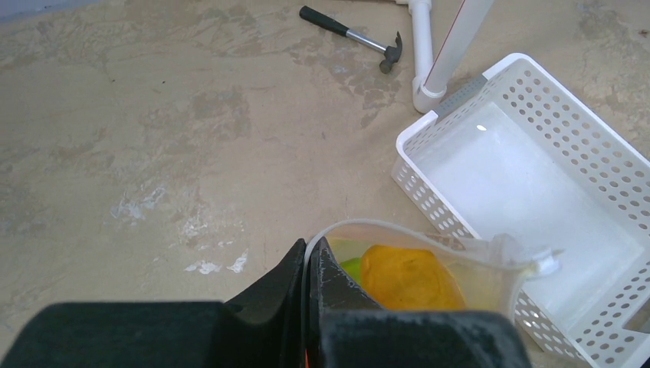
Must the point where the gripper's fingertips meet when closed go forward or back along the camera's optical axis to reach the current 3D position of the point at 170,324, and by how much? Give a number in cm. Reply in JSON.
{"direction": "back", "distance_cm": 11.7}

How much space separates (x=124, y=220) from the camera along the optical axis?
1.289 ft

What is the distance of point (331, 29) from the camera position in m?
0.488

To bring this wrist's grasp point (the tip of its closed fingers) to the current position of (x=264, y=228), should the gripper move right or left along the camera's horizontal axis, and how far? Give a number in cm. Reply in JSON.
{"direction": "left", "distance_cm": 7.2}

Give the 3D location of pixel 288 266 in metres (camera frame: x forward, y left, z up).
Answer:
(0.104, 0.013, -0.025)

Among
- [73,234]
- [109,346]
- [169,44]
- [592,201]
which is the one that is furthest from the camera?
[169,44]

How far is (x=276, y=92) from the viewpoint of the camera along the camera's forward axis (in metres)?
0.457

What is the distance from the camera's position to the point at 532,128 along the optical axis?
43.4 cm

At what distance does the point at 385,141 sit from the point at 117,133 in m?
0.354

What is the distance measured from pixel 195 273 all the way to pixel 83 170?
0.199 metres

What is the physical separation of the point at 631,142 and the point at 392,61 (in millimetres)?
349

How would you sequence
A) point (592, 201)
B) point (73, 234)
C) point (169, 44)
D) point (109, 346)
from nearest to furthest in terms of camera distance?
point (109, 346) → point (73, 234) → point (592, 201) → point (169, 44)

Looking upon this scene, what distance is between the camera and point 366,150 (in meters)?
0.434

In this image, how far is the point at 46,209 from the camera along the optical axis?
1.291 ft

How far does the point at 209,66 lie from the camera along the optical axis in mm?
467

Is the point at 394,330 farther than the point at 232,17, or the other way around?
the point at 232,17

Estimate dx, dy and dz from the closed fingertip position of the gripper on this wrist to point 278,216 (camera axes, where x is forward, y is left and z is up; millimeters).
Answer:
(253, 55, -12)

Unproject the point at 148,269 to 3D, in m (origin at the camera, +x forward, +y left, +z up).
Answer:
(0.376, 0.209, -0.095)

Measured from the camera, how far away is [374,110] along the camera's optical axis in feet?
1.486

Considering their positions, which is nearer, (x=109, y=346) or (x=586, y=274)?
(x=109, y=346)

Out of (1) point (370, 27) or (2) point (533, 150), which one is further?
(1) point (370, 27)

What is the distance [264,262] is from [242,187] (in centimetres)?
9.7

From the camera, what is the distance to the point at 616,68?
49.1 centimetres

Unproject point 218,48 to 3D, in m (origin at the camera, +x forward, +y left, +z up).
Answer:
(0.477, 0.162, 0.201)

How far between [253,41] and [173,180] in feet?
0.765

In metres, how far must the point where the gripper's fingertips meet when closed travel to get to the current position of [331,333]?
0.117

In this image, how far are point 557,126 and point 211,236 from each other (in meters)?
0.443
